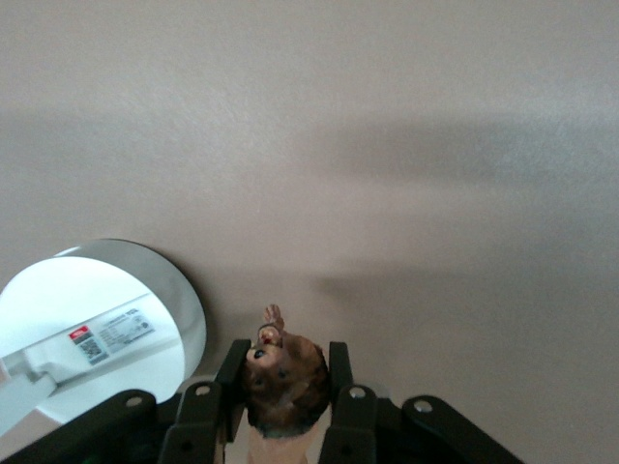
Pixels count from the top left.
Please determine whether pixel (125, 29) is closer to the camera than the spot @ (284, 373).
no
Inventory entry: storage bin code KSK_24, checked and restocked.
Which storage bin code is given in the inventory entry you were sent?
The storage bin code is KSK_24.
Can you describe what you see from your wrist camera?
My black gripper fingers are at the bottom of the view, closed around a small brown figurine that looks like an animal. To the left is a round white object with a printed label on it. The rest of the view is a mostly bare greyish-beige surface with soft shadows and reflections.
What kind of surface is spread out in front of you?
It's a plain, smooth surface in a greyish-beige colour, with a slight sheen.
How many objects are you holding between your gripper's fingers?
I'm holding one object between my fingers.
